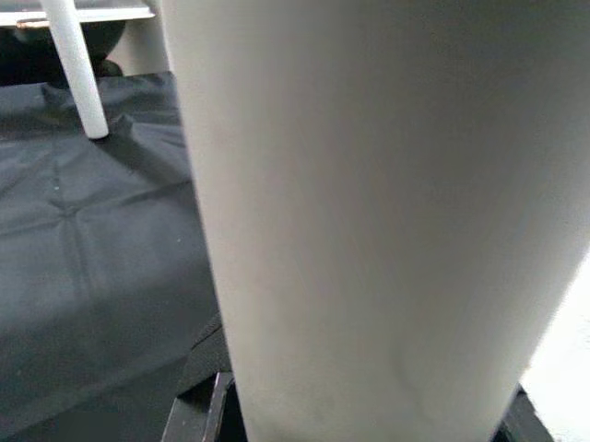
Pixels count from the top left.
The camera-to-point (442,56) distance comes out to 38mm.
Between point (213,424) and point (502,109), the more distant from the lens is point (213,424).
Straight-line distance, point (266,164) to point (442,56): 23mm.
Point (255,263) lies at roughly 53mm from the camera.
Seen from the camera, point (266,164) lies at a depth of 46mm.
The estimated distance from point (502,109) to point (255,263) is 36mm.
